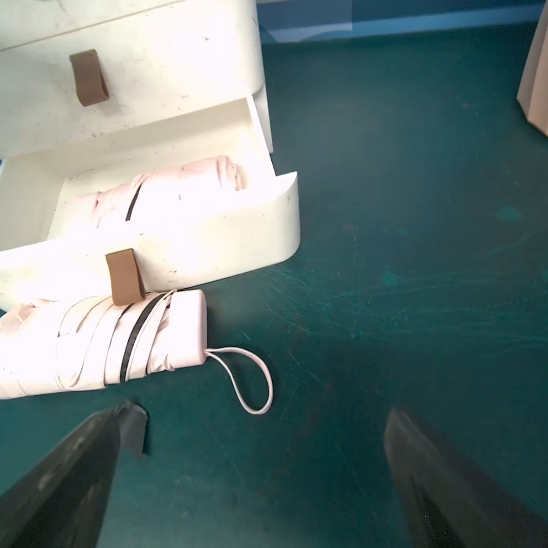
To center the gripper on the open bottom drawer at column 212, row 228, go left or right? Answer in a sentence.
With the gripper as reference, the open bottom drawer at column 212, row 228 sits to the left.
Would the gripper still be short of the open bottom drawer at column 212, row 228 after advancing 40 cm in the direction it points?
no
